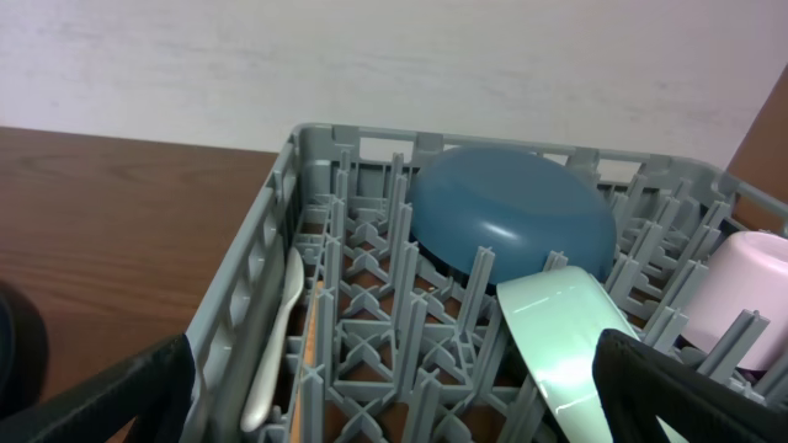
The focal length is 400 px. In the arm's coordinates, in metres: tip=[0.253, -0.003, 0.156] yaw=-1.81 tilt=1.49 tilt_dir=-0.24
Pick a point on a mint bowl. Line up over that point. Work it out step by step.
Mint bowl: at (560, 332)
Spot straight below the gripper: below the picture
Offset right in the picture ≈ 0.086 m
Offset up in the picture ≈ 0.077 m
Picture right, in the arm's axes = (cos(yaw), sin(yaw)) = (cos(-1.81), sin(-1.81)) = (-0.237, -0.972)
Picture up, in the arm's axes = (-sin(yaw), cos(yaw)) = (0.972, -0.237)
Move = offset right × picture right + offset up × picture up = 0.086 × (-0.237, -0.972) + 0.077 × (0.972, -0.237) = (0.054, -0.102) m
New position = tip + move = (0.253, -0.003) + (0.054, -0.102) = (0.307, -0.105) m
Length of the move = √(0.054² + (-0.102)²) = 0.115 m
Lined up to begin with (within 0.02 m)? 0.115 ≥ 0.02, so no
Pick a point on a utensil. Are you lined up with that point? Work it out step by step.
Utensil: at (273, 345)
Spot straight below the gripper: below the picture
Offset right in the picture ≈ -0.070 m
Offset up in the picture ≈ 0.126 m
Picture right, in the arm's axes = (cos(yaw), sin(yaw)) = (cos(-1.81), sin(-1.81)) = (-0.237, -0.972)
Picture up, in the arm's axes = (-sin(yaw), cos(yaw)) = (0.972, -0.237)
Move = offset right × picture right + offset up × picture up = -0.070 × (-0.237, -0.972) + 0.126 × (0.972, -0.237) = (0.139, 0.038) m
New position = tip + move = (0.253, -0.003) + (0.139, 0.038) = (0.392, 0.035) m
Length of the move = √(0.139² + 0.038²) = 0.144 m
Lined up (within 0.02 m)? 0.144 ≥ 0.02, so no
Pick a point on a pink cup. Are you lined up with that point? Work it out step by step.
Pink cup: at (739, 295)
Spot straight below the gripper: below the picture
Offset right in the picture ≈ 0.272 m
Offset up in the picture ≈ 0.171 m
Picture right, in the arm's axes = (cos(yaw), sin(yaw)) = (cos(-1.81), sin(-1.81)) = (-0.237, -0.972)
Picture up, in the arm's axes = (-sin(yaw), cos(yaw)) = (0.972, -0.237)
Move = offset right × picture right + offset up × picture up = 0.272 × (-0.237, -0.972) + 0.171 × (0.972, -0.237) = (0.102, -0.305) m
New position = tip + move = (0.253, -0.003) + (0.102, -0.305) = (0.355, -0.308) m
Length of the move = √(0.102² + (-0.305)²) = 0.322 m
Lined up (within 0.02 m)? 0.322 ≥ 0.02, so no
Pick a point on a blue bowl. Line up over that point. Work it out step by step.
Blue bowl: at (511, 222)
Spot straight below the gripper: below the picture
Offset right in the picture ≈ 0.100 m
Offset up in the picture ≈ 0.214 m
Picture right, in the arm's axes = (cos(yaw), sin(yaw)) = (cos(-1.81), sin(-1.81)) = (-0.237, -0.972)
Picture up, in the arm's axes = (-sin(yaw), cos(yaw)) = (0.972, -0.237)
Move = offset right × picture right + offset up × picture up = 0.100 × (-0.237, -0.972) + 0.214 × (0.972, -0.237) = (0.184, -0.148) m
New position = tip + move = (0.253, -0.003) + (0.184, -0.148) = (0.437, -0.151) m
Length of the move = √(0.184² + (-0.148)²) = 0.236 m
Lined up to begin with (within 0.02 m)? 0.236 ≥ 0.02, so no
